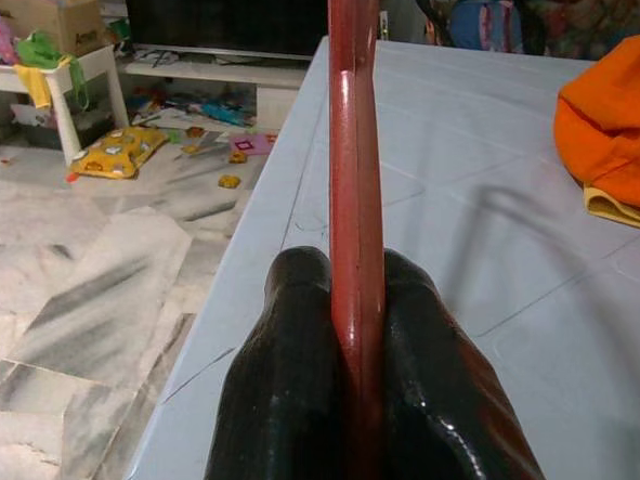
### What's the range from the camera to the point at 56,348, in millimeters? Answer in a sentence.
In camera coordinates, the point at 56,348 has a depth of 1038 mm.

### Which one is less deep in the scene, the point at 108,451 or the point at 622,77? Answer in a sentence.
In the depth comparison of the point at 108,451 and the point at 622,77, the closer one is the point at 622,77.

### For the point at 283,222 and the point at 94,273, which is farther from the camera? Answer in a sentence.
Of the pair the point at 283,222 and the point at 94,273, the one farther out is the point at 94,273.

### Looking at this photo, would you say the point at 164,338 is nearer to the camera than the point at 587,148?
Nope

